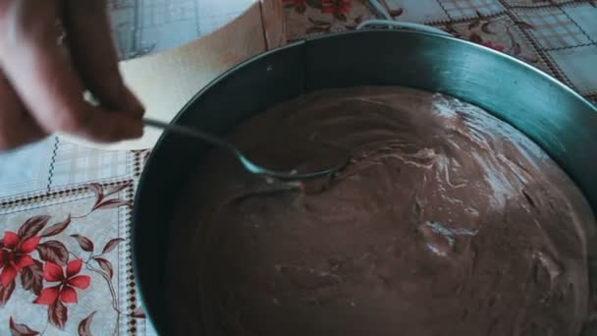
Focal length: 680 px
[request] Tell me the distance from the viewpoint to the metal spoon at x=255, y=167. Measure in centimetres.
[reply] 36.3 cm
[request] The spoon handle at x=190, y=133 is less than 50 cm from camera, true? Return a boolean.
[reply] true
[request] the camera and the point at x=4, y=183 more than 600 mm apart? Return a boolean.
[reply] false
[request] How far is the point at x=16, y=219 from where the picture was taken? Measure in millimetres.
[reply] 390 mm
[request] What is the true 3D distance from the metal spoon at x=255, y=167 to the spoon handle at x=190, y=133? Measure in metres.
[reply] 0.064 m
